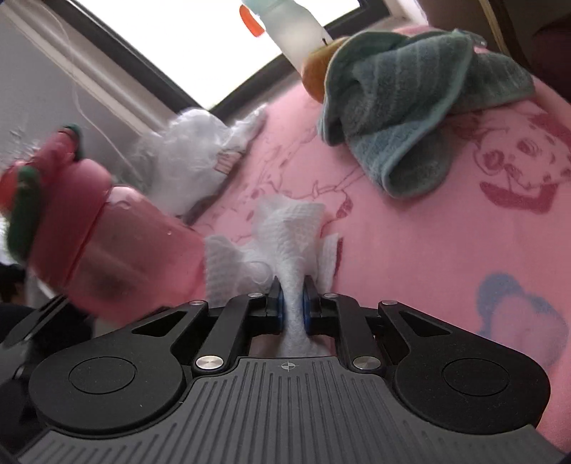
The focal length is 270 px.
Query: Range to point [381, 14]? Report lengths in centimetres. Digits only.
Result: 35.4
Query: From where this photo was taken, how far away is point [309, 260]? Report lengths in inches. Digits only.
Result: 5.4
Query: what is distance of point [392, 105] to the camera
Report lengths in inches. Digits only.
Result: 5.9
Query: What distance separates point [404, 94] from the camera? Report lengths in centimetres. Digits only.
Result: 14.4
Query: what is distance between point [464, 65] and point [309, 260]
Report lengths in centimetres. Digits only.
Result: 16.8
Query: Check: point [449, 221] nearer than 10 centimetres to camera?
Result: no
